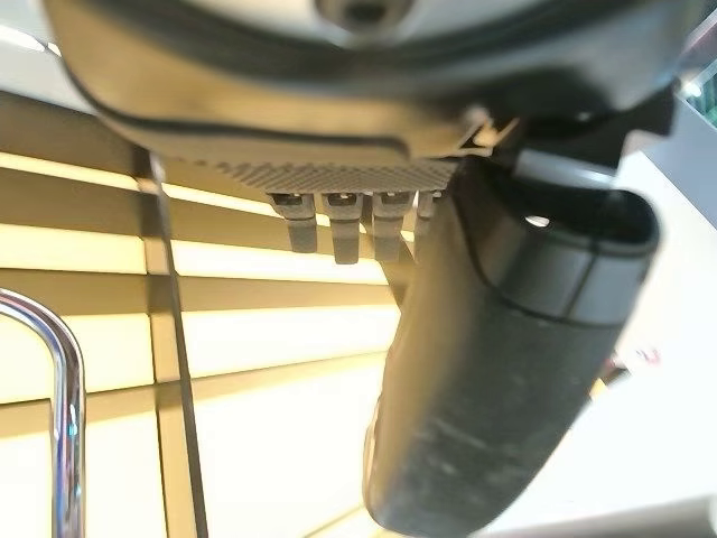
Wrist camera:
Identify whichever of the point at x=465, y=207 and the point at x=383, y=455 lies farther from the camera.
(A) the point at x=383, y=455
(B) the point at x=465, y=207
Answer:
(A)
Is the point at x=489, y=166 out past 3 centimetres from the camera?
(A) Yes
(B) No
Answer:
(A)
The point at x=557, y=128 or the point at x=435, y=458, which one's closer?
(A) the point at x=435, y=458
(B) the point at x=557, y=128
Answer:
(B)
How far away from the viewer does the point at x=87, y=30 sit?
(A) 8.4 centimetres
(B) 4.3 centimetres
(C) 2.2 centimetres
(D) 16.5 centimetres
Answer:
(B)
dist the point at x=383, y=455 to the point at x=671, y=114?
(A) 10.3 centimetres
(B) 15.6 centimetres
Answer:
(A)
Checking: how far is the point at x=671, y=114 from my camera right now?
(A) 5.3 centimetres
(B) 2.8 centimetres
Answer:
(A)
